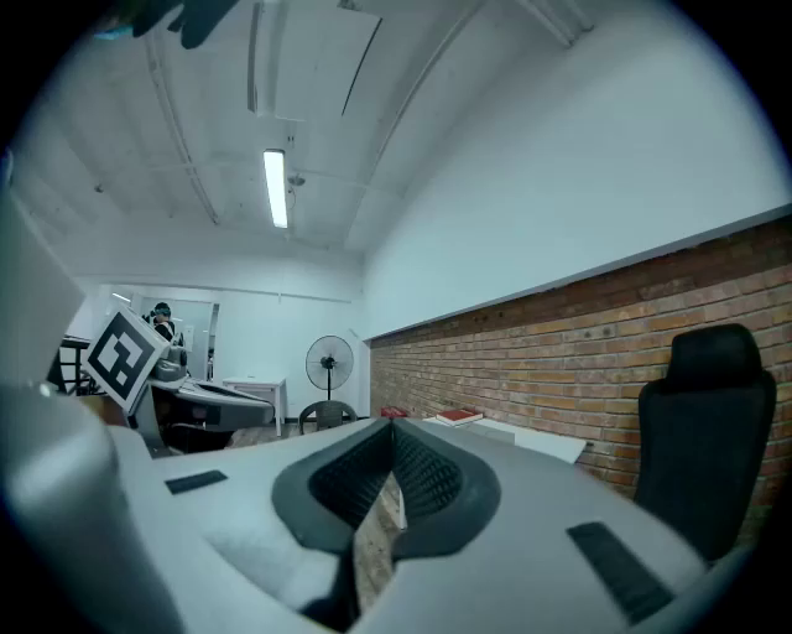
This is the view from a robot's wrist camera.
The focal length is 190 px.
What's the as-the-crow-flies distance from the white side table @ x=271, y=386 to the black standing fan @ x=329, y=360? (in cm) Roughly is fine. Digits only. 89
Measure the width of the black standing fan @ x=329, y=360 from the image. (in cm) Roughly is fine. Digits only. 71
